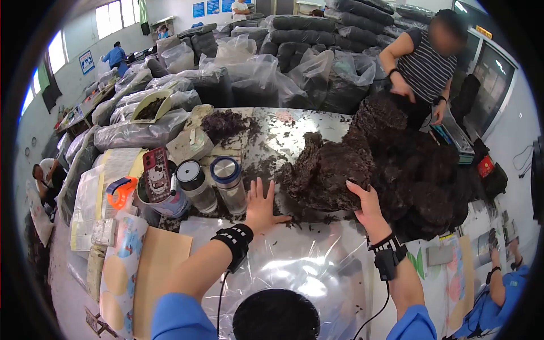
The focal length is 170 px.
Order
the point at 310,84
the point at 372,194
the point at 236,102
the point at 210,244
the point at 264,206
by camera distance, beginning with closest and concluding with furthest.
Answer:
the point at 210,244
the point at 372,194
the point at 264,206
the point at 236,102
the point at 310,84

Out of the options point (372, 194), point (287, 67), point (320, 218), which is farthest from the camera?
point (287, 67)

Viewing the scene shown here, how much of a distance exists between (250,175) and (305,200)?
0.211 meters

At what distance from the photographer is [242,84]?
1182 millimetres

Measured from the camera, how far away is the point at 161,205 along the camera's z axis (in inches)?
14.57

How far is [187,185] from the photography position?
35.3 cm

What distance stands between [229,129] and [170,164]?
28.0cm

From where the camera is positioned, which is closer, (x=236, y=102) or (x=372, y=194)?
(x=372, y=194)

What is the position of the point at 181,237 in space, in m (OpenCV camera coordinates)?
(-0.280, 0.164, 0.422)

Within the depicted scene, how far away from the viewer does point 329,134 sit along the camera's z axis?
0.723m

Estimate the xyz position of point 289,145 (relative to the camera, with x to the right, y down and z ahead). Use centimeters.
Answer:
(3.8, -13.7, 67.3)

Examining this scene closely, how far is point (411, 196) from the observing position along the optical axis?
459 mm

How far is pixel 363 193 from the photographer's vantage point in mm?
371

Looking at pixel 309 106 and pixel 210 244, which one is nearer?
pixel 210 244

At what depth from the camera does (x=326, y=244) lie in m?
0.481

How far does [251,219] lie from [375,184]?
37.5 centimetres

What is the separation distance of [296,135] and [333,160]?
0.343m

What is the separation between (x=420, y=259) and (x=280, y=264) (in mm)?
476

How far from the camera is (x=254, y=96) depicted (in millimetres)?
1191

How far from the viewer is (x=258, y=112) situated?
0.779 meters

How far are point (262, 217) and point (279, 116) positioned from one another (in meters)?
0.513

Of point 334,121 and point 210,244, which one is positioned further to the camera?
point 334,121

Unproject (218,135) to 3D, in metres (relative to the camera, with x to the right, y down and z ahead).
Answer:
(-0.233, -0.168, 0.619)
